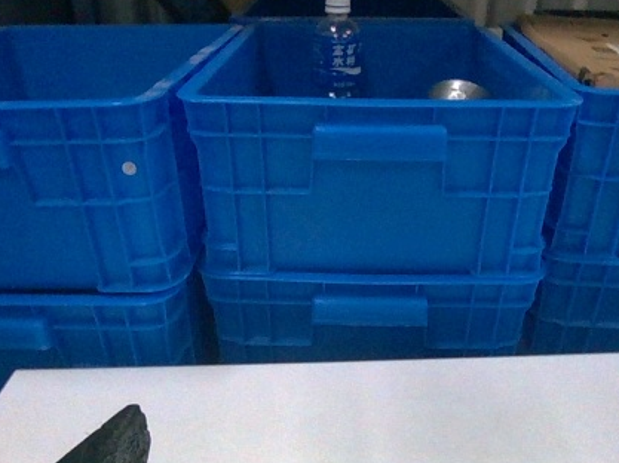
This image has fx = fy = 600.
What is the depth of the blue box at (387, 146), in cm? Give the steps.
Physical size: about 28.8 cm
Opposite edges: (198, 146), (561, 146)
Size in the image = 561 - 198 = 363 px
Distance from the camera = focal length * physical size / size in the image = 600 * 28.8 / 363 = 47.6 cm
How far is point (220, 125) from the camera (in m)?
0.463
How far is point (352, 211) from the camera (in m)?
0.503
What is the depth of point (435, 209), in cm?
50.3
